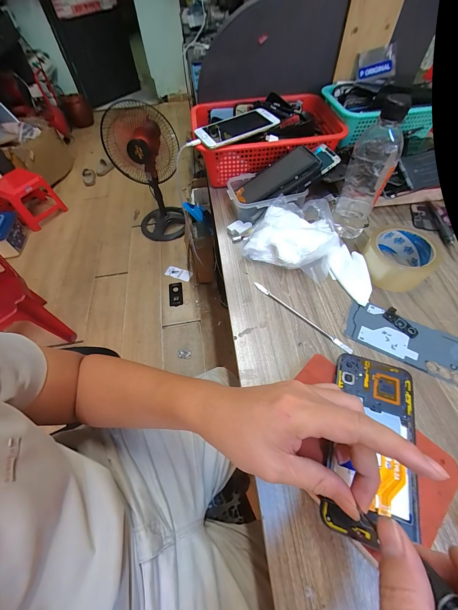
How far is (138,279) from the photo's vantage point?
1.382m

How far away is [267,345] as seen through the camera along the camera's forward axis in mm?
342

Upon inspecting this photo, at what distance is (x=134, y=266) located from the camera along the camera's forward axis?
4.686 feet

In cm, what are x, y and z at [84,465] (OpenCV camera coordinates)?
(-17.6, 19.5, 29.9)

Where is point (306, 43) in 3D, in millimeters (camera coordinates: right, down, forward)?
(168, -566, 531)

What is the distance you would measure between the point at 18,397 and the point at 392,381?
15.12 inches

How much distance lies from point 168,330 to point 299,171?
949mm

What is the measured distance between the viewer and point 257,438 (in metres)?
0.190

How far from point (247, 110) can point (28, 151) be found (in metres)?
1.900

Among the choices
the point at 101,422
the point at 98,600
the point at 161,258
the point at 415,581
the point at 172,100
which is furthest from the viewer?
the point at 172,100

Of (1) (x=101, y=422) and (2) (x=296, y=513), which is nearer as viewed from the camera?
(2) (x=296, y=513)

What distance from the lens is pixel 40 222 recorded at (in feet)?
5.366

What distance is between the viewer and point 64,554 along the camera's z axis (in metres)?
0.232

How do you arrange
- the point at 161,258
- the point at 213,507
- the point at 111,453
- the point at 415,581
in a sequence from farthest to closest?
the point at 161,258
the point at 213,507
the point at 111,453
the point at 415,581

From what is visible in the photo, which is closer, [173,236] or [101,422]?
[101,422]

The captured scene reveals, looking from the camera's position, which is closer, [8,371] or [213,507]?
[8,371]

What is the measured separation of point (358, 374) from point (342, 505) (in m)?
0.124

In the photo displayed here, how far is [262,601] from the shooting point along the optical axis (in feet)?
1.095

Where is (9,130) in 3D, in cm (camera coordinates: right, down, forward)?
(-161.0, -128.3, 180.5)

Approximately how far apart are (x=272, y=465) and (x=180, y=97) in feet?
9.372

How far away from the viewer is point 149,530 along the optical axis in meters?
0.312

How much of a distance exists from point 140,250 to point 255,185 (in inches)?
46.66

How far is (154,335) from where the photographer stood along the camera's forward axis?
1185 millimetres
